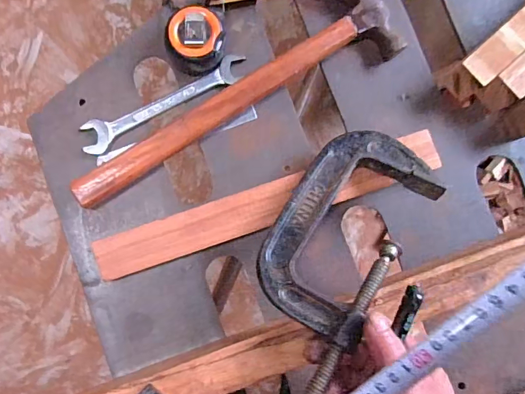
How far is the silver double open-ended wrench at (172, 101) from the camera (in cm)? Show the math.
Edge pixels: (84, 152), (253, 108)
True span across the line of sight ≈ 18.2 cm
Span in pixels = √((253 - 84)² + (152 - 108)²) = 175 px
Focal length ≈ 420 px
Depth = focal length × true span / span in pixels = 420 × 18.2 / 175 = 43.7 cm
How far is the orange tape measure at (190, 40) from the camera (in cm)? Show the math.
Edge pixels: (194, 4), (194, 76)
True span across the line of sight ≈ 7.3 cm
Span in pixels = 76 - 4 = 72 px
Depth = focal length × true span / span in pixels = 420 × 7.3 / 72 = 42.6 cm
